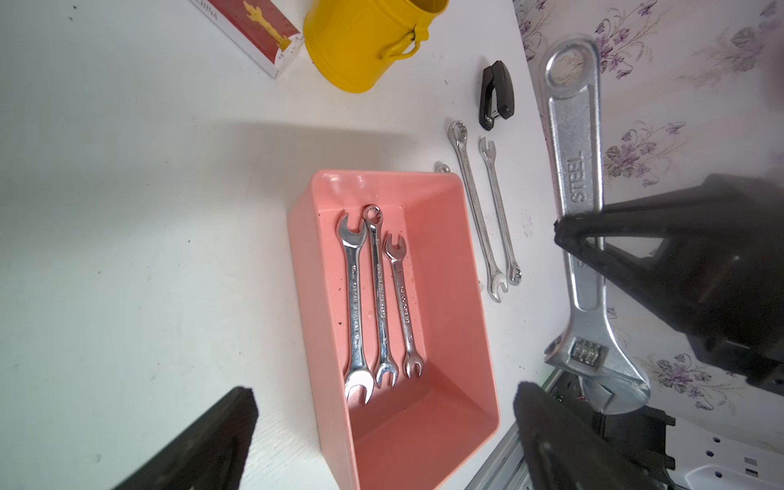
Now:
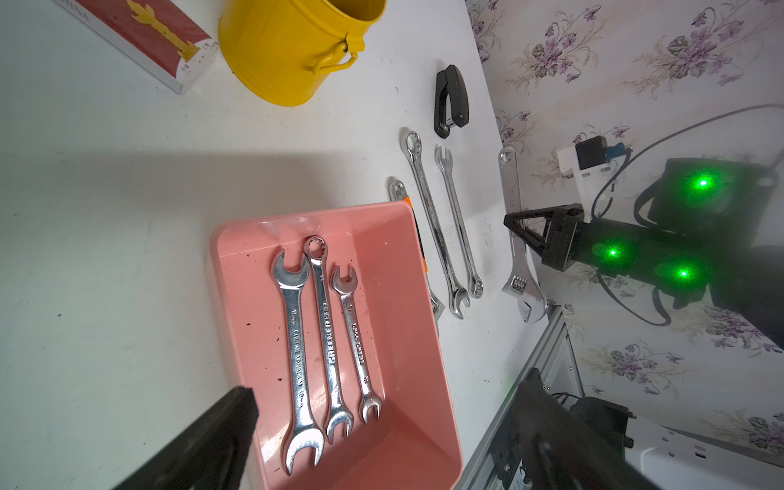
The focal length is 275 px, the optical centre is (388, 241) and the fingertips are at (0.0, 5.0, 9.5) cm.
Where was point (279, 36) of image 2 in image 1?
[358, 28]
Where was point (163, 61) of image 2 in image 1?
[266, 50]
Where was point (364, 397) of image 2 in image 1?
[408, 355]
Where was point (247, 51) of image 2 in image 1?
[328, 42]
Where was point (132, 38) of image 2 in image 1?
[246, 32]
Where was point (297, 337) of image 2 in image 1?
[356, 289]
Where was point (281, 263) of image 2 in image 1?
[345, 224]
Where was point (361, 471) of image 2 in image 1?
[403, 419]
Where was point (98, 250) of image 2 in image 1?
[216, 195]
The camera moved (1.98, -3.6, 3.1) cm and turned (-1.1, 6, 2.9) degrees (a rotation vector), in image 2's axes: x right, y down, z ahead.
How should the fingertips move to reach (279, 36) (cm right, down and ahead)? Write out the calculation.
In image 1: (358, 28)
Lens distortion: small
Without the rotation = (358, 28) rotated by (1.1, -6, -2.9) degrees = (316, 18)
Parallax in x = 316 − 279 = 37 px
Pixels from centre = 316 − 388 = -72 px
Depth = (focal length × move right − pixels from centre × move ahead) / parallax = (275 × 1.98 − (-72) × 3.1) / 37 = (544.5 − (-223.2)) / 37 = 767.7 / 37 = 20.7 cm
Right of the camera ≈ -8.3 cm
Down from the camera ≈ -14.5 cm
Offset = (right, down, depth) − fingertips = (-8.3, -14.5, 20.7) − (0.0, 5.0, 9.5) = (-8.3, -19.5, 11.2) cm
Between the fingers? no
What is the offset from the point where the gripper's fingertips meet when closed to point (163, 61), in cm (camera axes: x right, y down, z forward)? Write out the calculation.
In image 1: (266, 50)
Lens distortion: small
Without the rotation = (266, 50) rotated by (1.1, -6, -2.9) degrees = (217, 38)
Parallax in x = 217 − 163 = 54 px
Pixels from centre = 217 − 388 = -171 px
Depth = (focal length × move right − pixels from centre × move ahead) / parallax = (275 × 1.98 − (-171) × 3.1) / 54 = (544.5 − (-530.1)) / 54 = 1074.6 / 54 = 19.9 cm
Right of the camera ≈ -16.4 cm
Down from the camera ≈ -12.3 cm
Offset = (right, down, depth) − fingertips = (-16.4, -12.3, 19.9) − (0.0, 5.0, 9.5) = (-16.4, -17.3, 10.4) cm
Between the fingers? no
